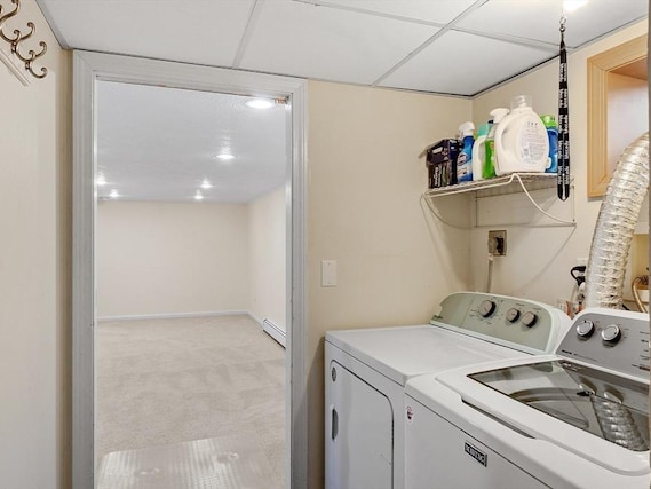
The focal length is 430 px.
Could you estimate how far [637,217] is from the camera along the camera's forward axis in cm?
135

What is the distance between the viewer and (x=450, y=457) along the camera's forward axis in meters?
1.02

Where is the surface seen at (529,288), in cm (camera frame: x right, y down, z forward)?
(90, 19, 187)

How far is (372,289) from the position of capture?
2.08 metres

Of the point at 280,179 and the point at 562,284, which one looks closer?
the point at 562,284

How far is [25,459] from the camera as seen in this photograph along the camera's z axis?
4.12 ft

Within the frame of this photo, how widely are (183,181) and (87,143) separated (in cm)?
384

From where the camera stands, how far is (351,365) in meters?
1.69

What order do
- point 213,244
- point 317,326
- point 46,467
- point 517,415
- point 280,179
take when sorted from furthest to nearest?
point 213,244, point 280,179, point 317,326, point 46,467, point 517,415

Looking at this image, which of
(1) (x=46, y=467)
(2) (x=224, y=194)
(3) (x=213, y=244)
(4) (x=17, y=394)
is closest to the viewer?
(4) (x=17, y=394)

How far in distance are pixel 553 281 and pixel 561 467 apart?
3.73 ft

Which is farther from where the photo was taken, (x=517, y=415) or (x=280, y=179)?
(x=280, y=179)

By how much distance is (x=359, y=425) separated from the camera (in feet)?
5.27

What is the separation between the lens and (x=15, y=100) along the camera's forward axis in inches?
45.2

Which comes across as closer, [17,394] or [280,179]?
[17,394]

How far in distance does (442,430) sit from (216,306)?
7.94m

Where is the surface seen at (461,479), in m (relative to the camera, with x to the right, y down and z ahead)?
(0.31, 0.54, 0.97)

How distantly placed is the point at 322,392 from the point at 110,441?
181 cm

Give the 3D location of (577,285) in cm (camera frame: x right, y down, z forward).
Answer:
(97, 16, 163)

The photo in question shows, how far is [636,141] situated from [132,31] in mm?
1705

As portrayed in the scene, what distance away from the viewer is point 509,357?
145cm

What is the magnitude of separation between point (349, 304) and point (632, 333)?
1.13m

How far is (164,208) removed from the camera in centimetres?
829
